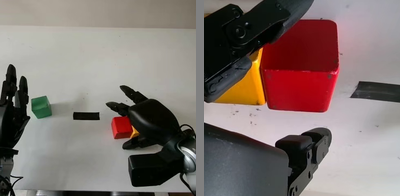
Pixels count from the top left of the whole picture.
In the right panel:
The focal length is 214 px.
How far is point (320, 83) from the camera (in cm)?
13.4
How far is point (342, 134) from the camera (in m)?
0.297
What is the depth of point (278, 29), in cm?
10.1
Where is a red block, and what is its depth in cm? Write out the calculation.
Location: (301, 72)
Opposite edges: (260, 65), (339, 65)
Apparent size = 339 - 260 = 79 px
Actual size ≈ 4.7 cm
Depth = focal length × actual size / apparent size = 214 × 4.7 / 79 = 12.7 cm
